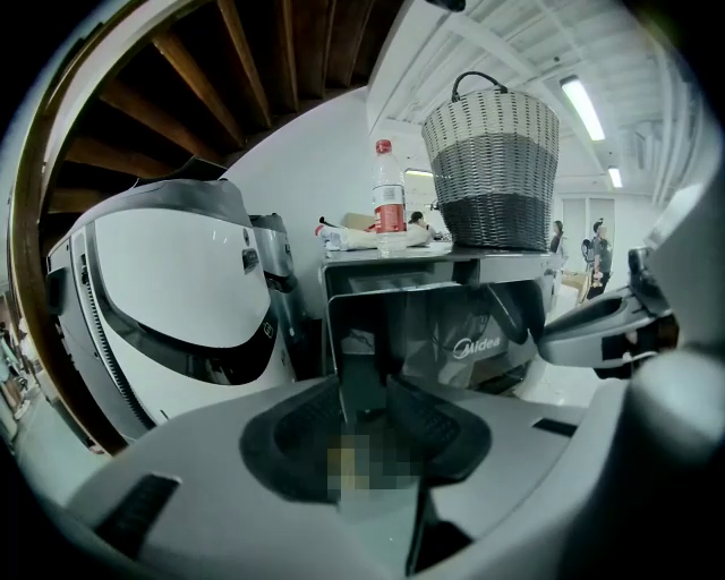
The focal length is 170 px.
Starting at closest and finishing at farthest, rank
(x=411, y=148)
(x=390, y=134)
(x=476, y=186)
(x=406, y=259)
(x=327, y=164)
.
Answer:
(x=406, y=259)
(x=476, y=186)
(x=327, y=164)
(x=390, y=134)
(x=411, y=148)

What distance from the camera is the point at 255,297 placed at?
0.459 meters

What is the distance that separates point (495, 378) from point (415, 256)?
0.152 m

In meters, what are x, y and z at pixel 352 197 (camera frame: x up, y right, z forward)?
(0.864, -0.089, 1.472)

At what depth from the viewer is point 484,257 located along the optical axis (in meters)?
0.208

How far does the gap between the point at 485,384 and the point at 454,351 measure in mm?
57

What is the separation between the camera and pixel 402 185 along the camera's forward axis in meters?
0.298

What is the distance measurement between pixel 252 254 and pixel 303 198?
3.714 ft

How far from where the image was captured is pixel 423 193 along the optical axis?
321.2 cm

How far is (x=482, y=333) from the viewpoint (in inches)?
4.42

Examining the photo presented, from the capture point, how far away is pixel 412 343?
10.6cm

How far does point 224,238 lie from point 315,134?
1.545m

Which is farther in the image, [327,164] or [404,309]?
[327,164]

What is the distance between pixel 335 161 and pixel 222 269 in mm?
1510

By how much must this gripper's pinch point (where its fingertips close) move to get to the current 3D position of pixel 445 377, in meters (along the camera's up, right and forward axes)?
(-0.013, 0.055, 0.003)

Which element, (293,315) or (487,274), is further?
(293,315)

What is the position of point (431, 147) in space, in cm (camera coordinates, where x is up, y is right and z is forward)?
(44.8, 21.5, 42.2)

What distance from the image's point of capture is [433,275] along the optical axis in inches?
8.51

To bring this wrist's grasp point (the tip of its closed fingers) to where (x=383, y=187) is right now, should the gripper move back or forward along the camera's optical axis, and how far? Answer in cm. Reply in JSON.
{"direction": "forward", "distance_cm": 18.1}

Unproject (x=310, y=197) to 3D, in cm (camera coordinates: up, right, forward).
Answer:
(81.8, -45.4, 136.3)

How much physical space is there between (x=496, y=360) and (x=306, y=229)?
1578 mm

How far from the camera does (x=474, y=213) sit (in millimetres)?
374

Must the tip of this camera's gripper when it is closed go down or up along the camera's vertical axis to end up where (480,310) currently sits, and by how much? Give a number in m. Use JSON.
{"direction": "up", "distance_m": 0.038}

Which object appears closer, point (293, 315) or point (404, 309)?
point (404, 309)

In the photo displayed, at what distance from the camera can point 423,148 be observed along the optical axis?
239.3cm

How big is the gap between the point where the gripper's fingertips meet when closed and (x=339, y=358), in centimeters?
2.6

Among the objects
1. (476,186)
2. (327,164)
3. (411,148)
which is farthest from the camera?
(411,148)
